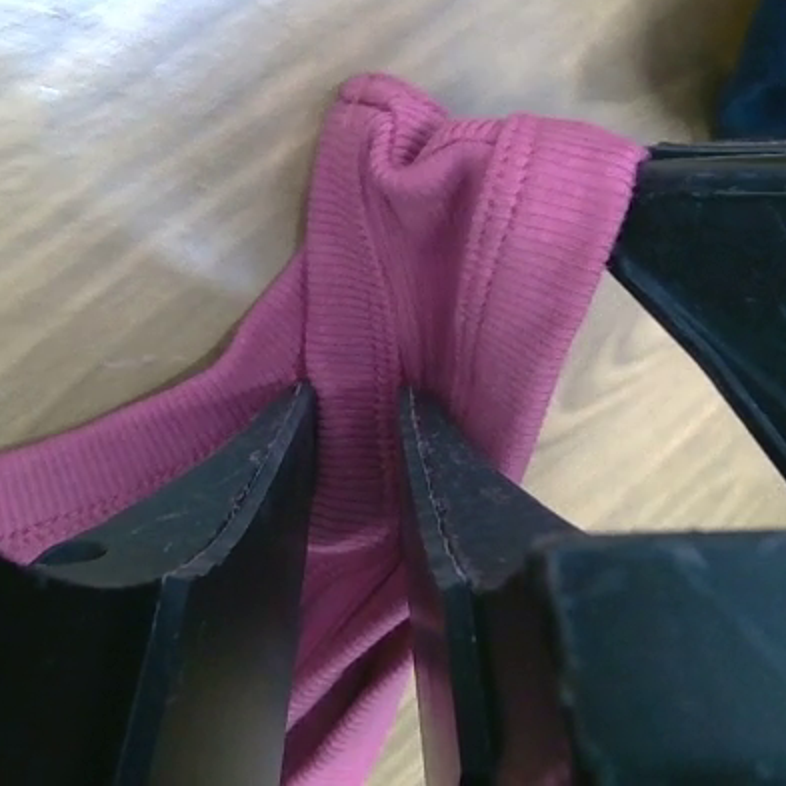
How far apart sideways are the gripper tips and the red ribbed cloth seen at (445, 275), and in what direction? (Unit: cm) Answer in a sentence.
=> For the fingers to line up with the red ribbed cloth seen at (445, 275), the hand should shift 1.6cm to the right.
